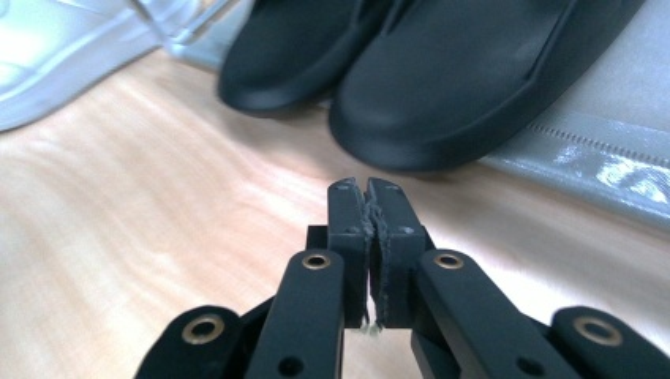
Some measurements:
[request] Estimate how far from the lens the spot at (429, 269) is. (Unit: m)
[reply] 0.070 m
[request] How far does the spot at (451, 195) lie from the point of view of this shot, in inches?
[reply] 6.4 in
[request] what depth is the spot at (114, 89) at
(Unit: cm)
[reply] 31.2 cm
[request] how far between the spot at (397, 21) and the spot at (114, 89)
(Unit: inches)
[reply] 10.5 in
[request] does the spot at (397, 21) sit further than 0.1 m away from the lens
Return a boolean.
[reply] true
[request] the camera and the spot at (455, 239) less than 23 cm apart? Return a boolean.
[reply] true
